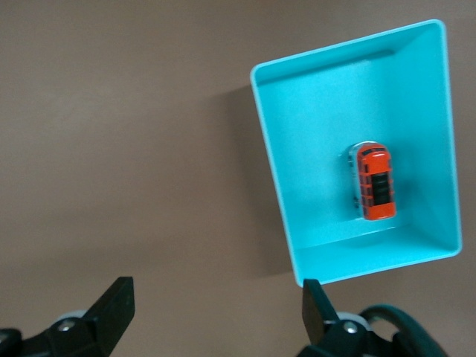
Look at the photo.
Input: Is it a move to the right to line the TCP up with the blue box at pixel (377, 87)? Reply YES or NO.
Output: YES.
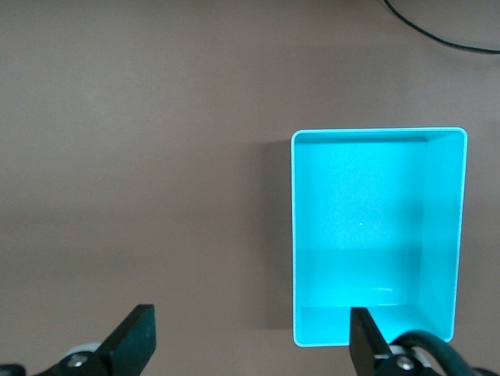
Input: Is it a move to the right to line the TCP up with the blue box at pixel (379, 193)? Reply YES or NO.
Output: YES.
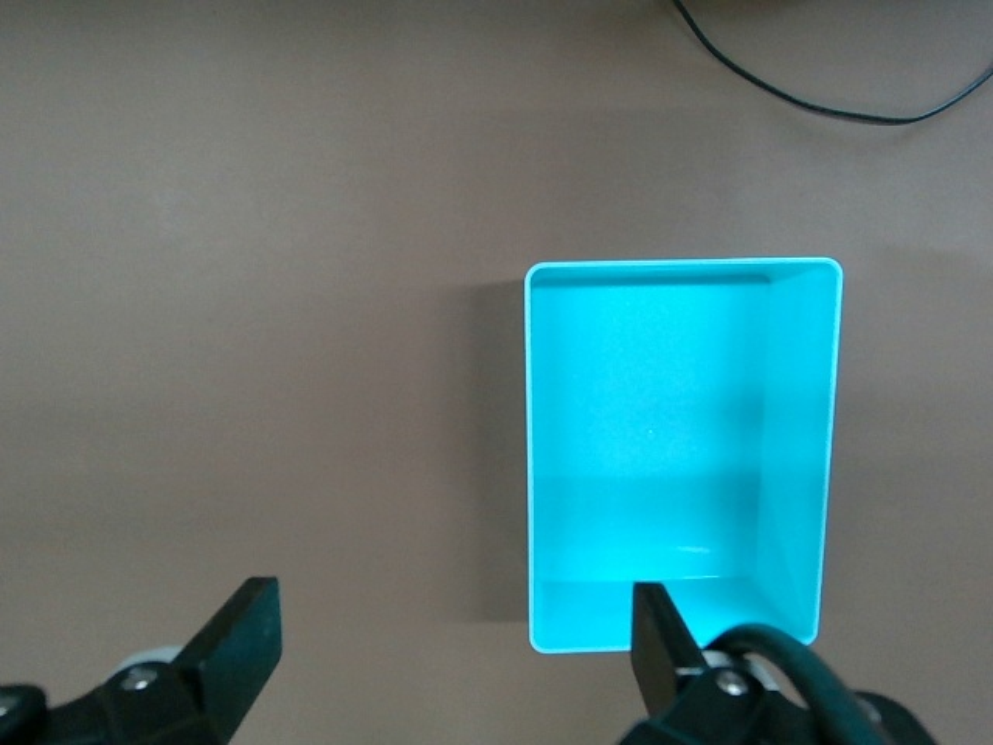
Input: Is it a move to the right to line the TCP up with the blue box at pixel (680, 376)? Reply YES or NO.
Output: YES.
